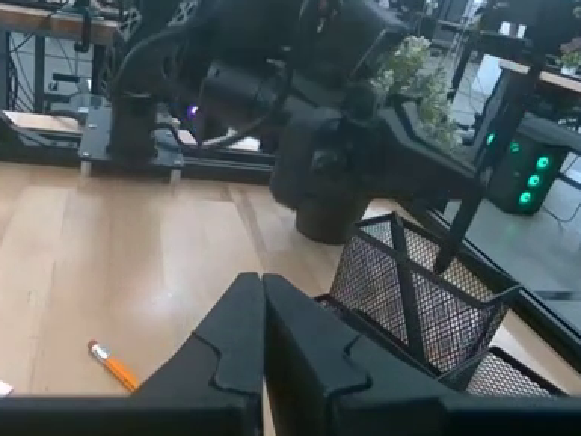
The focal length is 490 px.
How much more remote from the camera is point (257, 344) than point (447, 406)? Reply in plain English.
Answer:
Point (257, 344) sits 3.3 centimeters further back.
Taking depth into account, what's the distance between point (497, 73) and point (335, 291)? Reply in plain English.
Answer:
I'd say 395.3 centimeters.
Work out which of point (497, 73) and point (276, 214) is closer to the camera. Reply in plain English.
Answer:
The closer one is point (276, 214).
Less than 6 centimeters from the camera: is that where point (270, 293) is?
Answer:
nope
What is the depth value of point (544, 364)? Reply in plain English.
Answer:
It's roughly 44.4 centimeters from the lens.
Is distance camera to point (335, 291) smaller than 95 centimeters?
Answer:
yep
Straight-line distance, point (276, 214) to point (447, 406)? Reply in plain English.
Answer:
About 54.0 centimeters, straight-line.
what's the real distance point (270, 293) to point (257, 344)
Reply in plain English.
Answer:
Close to 2.1 centimeters.
